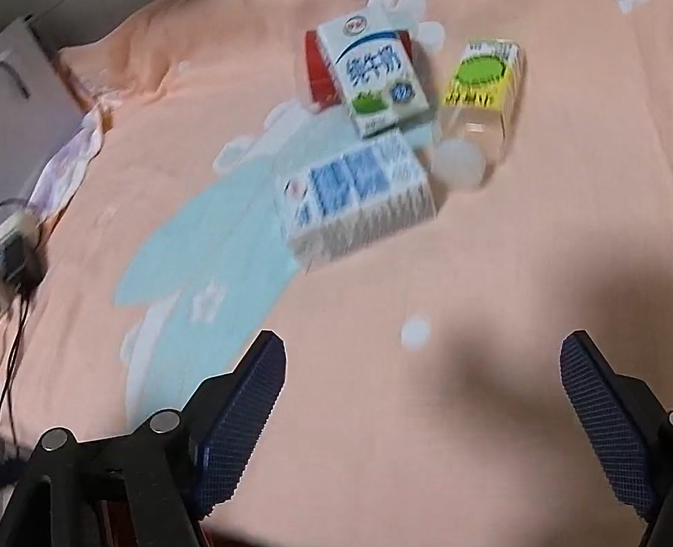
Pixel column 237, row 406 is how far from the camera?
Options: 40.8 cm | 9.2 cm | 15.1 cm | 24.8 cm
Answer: 9.2 cm
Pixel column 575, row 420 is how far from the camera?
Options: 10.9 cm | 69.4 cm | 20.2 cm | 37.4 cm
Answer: 20.2 cm
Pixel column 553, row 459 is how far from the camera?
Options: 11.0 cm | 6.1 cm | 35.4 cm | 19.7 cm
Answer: 19.7 cm
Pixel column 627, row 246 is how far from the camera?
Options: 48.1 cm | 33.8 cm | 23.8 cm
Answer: 23.8 cm
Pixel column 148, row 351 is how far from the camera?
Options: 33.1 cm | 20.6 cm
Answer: 33.1 cm
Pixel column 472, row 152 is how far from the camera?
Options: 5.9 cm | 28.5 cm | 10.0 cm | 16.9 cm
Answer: 28.5 cm
